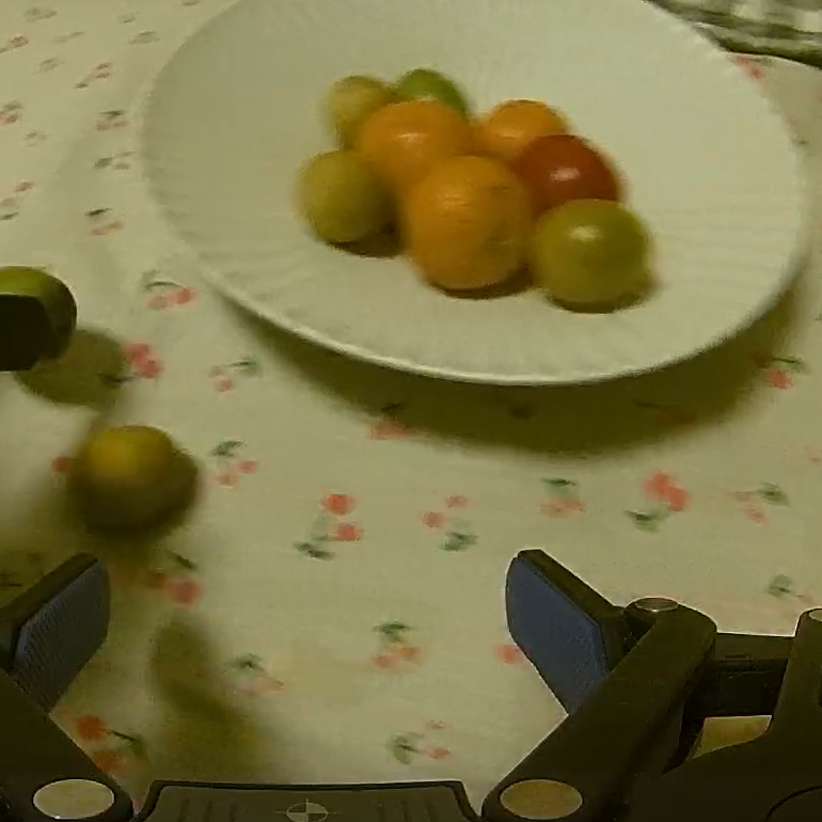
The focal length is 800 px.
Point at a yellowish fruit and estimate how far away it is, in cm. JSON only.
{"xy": [131, 476], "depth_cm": 19.3}
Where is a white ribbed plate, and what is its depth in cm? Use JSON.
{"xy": [715, 107], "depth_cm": 24.2}
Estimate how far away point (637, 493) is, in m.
0.198
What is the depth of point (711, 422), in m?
0.209
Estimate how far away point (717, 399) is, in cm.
21.3
